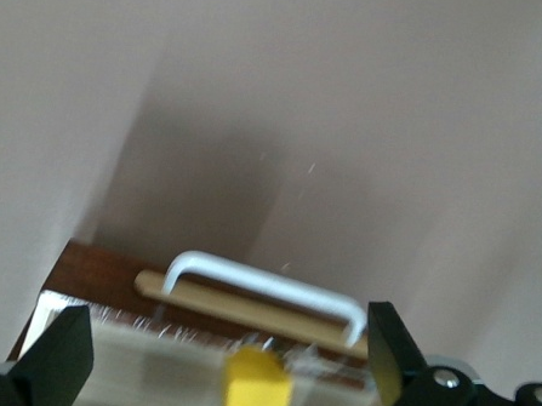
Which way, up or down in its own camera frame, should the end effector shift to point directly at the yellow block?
Down.

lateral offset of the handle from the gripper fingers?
1.5 inches to the left.

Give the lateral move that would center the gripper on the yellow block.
0.3 inches to the right.

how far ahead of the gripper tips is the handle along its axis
7.0 inches.

